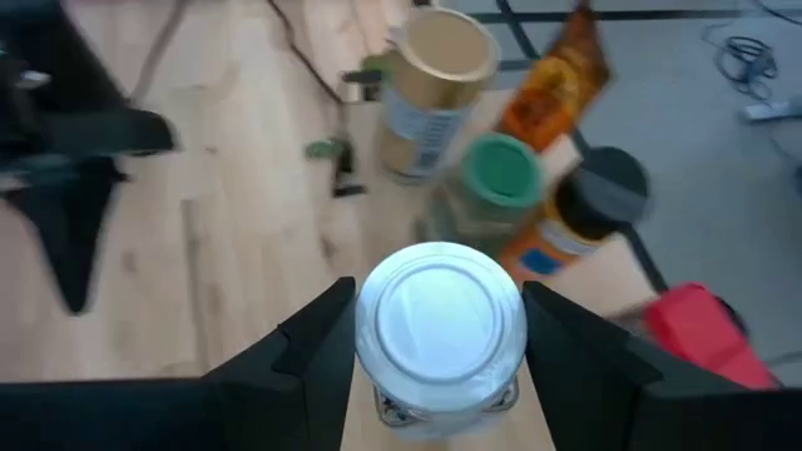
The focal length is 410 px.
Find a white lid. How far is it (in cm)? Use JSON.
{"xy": [441, 317], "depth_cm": 10.0}
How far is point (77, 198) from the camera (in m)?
0.20
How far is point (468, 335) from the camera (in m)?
0.10
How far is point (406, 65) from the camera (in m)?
0.22
